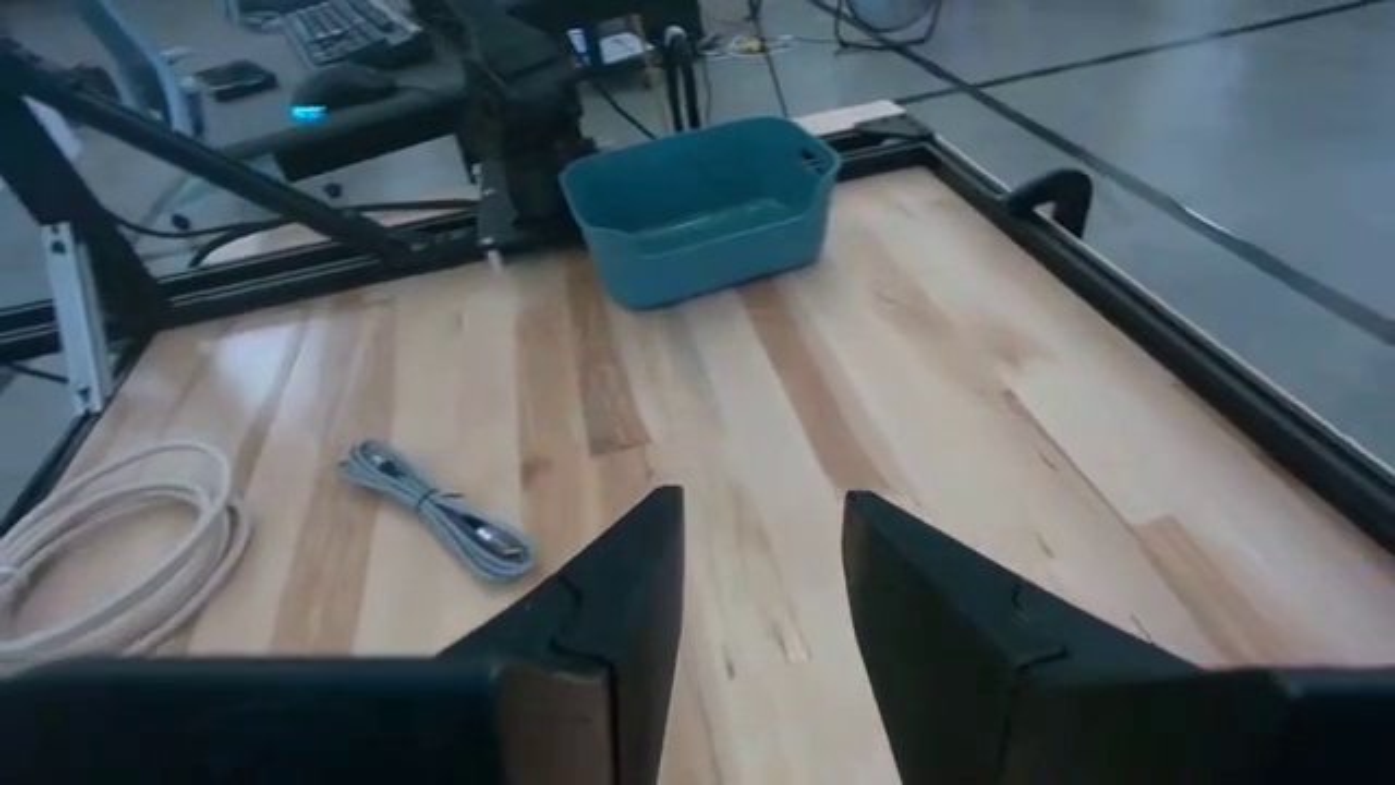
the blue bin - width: 7.4 inches
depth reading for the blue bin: 25.1 inches
